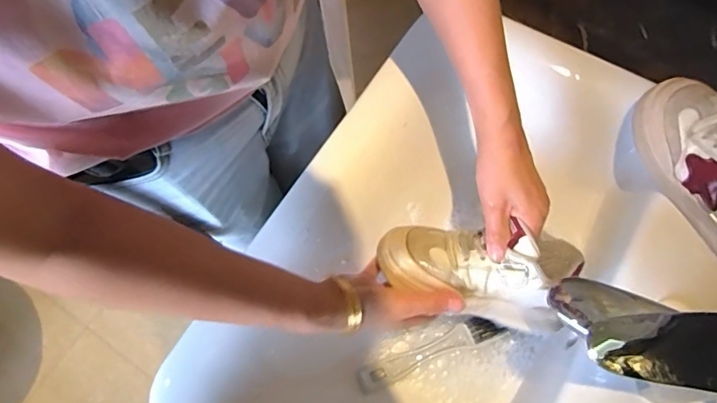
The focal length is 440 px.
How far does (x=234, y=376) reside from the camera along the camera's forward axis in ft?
1.352

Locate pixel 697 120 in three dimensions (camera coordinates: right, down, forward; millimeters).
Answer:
(303, -73, 388)

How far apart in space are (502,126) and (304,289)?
0.666ft

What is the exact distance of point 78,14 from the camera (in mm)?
169

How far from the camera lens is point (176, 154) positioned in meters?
0.366

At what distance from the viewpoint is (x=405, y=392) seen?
1.560 ft

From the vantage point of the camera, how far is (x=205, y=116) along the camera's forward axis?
32.7 centimetres

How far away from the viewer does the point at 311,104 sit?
0.553m

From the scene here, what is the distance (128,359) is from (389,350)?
0.918m

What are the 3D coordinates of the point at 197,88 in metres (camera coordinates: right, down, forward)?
(-0.092, -0.065, 0.256)

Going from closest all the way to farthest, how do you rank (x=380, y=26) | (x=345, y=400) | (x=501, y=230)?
(x=501, y=230) → (x=345, y=400) → (x=380, y=26)

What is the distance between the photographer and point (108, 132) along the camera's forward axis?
1.003ft

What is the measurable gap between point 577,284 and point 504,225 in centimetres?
7.0

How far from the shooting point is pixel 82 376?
1.132 m

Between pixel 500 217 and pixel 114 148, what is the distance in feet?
0.965

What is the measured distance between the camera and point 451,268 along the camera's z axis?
381 millimetres

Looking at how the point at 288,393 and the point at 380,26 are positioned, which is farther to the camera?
the point at 380,26

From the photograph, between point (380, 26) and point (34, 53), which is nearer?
point (34, 53)

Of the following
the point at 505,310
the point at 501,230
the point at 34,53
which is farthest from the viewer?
the point at 505,310

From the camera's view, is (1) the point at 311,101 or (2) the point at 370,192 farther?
(1) the point at 311,101

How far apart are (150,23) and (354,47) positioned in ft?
2.520

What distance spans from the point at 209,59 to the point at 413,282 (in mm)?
246

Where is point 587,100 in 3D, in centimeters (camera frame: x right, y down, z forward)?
(25.7, -11.3, 49.0)
